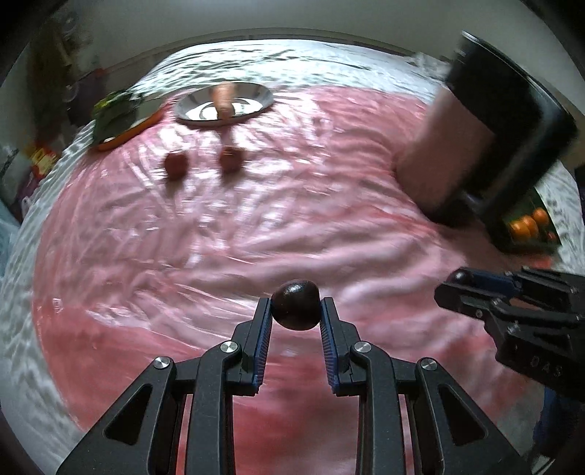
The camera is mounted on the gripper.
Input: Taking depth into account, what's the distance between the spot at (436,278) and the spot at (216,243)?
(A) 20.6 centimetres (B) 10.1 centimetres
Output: A
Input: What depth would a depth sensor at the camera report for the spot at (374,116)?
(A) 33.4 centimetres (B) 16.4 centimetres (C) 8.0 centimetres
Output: A
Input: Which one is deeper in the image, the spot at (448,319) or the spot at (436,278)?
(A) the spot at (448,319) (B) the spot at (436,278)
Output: B
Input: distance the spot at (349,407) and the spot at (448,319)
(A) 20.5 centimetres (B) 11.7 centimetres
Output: B
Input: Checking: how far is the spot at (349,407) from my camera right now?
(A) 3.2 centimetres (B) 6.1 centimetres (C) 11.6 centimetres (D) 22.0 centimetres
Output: C
